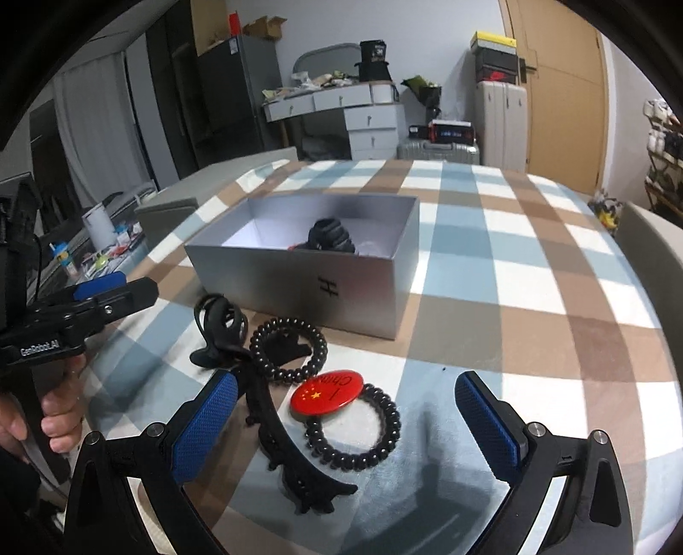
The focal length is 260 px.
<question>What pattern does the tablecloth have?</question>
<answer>It has a checked pattern of blue, brown and white.</answer>
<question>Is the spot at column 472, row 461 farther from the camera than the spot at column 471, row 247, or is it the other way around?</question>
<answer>The spot at column 471, row 247</answer>
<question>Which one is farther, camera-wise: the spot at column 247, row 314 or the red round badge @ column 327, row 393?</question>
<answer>The spot at column 247, row 314</answer>
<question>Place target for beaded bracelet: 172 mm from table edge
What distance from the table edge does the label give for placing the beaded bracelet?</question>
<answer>172 mm</answer>
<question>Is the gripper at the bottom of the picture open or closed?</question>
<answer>The gripper is open, with a wide gap between its jaws.</answer>
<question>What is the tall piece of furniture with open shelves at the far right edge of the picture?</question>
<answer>A shoe rack</answer>
